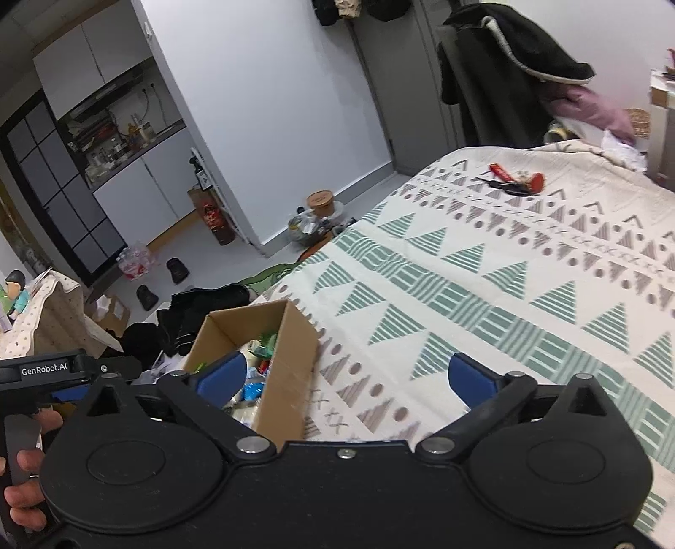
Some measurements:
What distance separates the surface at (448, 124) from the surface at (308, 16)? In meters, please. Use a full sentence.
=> Taking depth into account, the surface at (448, 124) and the surface at (308, 16) are 0.89 m apart.
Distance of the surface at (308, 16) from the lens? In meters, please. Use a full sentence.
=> The surface at (308, 16) appears at a camera distance of 1.15 m.
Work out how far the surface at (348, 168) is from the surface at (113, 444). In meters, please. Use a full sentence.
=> The estimated distance from the surface at (113, 444) to the surface at (348, 168) is 1.74 m.
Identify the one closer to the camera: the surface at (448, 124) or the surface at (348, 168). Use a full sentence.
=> Weighing the surface at (448, 124) against the surface at (348, 168) for camera distance, the nearer is the surface at (448, 124).
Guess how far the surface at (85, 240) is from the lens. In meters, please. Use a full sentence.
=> From where the picture was taken, the surface at (85, 240) is about 2.24 m away.
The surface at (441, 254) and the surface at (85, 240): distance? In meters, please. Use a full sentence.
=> The vector from the surface at (441, 254) to the surface at (85, 240) has a length of 3.21 m.
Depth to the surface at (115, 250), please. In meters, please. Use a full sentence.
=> From the viewpoint of this photo, the surface at (115, 250) is 2.50 m away.
